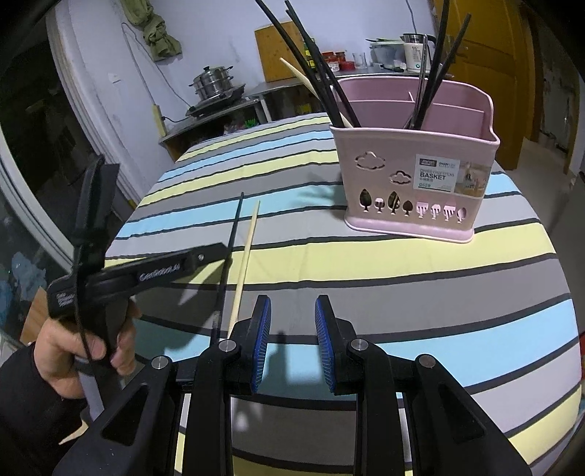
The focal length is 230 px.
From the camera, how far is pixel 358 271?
0.196 metres

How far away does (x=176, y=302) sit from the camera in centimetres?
23.1

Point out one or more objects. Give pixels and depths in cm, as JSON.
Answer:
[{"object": "pink utensil basket", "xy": [413, 171], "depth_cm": 15.6}]

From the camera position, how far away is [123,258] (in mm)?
329

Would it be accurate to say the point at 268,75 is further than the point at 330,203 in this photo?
Yes

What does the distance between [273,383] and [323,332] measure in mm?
91

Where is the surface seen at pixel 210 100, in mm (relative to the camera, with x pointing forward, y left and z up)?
(1081, 482, 861)

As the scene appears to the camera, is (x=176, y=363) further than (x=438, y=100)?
No

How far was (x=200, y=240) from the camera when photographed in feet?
0.958

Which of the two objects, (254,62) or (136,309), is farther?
(254,62)

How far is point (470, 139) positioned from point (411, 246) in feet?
0.381

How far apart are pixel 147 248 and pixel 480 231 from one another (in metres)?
0.466

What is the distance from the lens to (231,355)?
0.072m

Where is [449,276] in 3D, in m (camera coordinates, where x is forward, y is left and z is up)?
(0.162, -0.140, -0.027)

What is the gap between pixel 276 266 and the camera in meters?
0.226

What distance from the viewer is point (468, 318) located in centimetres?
13.3

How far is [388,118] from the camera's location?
0.167 meters

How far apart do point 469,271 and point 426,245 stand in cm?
5.2
